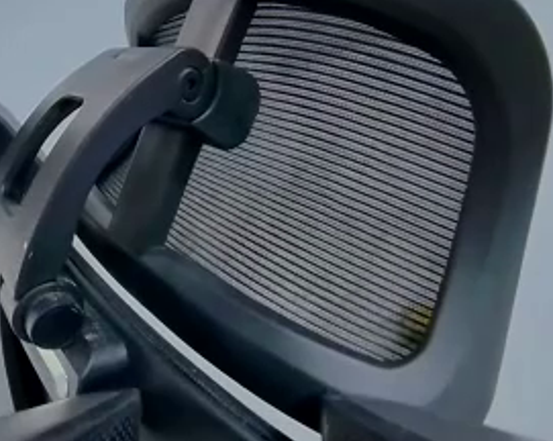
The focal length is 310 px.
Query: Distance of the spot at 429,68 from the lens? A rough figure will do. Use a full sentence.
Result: The distance between the camera and the spot at 429,68 comes out to 12 cm.
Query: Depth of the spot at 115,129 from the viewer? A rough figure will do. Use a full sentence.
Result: The depth of the spot at 115,129 is 9 cm.
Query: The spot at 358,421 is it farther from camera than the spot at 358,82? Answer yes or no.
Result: No
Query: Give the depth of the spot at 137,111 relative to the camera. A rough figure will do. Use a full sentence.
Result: The camera is separated from the spot at 137,111 by 9 cm.
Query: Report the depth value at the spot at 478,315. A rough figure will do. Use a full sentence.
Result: The spot at 478,315 is at a depth of 10 cm.
